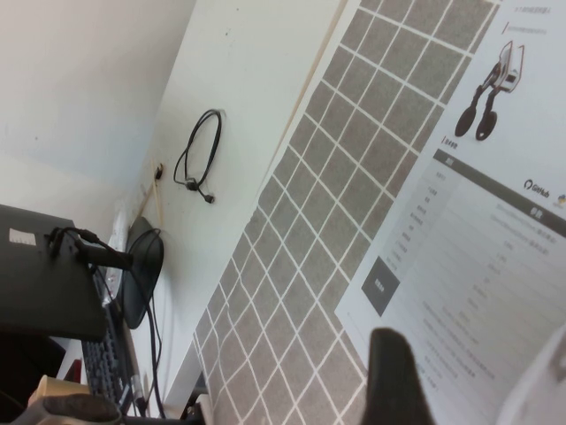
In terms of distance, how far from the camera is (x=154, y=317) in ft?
2.726

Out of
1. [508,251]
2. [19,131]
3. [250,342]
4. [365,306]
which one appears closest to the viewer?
[508,251]

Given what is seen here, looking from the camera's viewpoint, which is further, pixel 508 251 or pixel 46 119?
pixel 46 119

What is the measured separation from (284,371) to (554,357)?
0.886ft

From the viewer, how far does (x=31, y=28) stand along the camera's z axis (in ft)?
3.596

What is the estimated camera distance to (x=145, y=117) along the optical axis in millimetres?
1267

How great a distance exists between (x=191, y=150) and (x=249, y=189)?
250mm

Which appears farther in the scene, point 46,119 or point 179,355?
point 46,119

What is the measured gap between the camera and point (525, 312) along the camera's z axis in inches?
11.63

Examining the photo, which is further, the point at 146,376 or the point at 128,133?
the point at 128,133

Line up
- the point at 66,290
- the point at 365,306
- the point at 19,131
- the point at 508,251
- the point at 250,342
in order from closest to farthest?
the point at 508,251 < the point at 365,306 < the point at 250,342 < the point at 66,290 < the point at 19,131

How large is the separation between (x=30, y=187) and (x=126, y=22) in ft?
1.440

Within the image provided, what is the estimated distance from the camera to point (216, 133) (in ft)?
2.545

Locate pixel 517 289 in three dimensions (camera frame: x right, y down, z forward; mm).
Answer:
(132, 37, 302)

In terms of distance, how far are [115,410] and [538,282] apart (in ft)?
1.349

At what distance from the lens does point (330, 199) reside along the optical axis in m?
0.500

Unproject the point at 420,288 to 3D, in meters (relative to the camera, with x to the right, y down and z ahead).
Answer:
(0.095, 0.044, 0.366)

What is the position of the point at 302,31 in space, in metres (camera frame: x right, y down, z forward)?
(0.025, -0.223, 0.624)

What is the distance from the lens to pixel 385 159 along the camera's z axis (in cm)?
44.4

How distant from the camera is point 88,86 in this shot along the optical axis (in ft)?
3.903

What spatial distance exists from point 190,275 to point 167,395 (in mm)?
161

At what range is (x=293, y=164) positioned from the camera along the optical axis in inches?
22.62

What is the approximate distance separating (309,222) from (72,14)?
857 millimetres
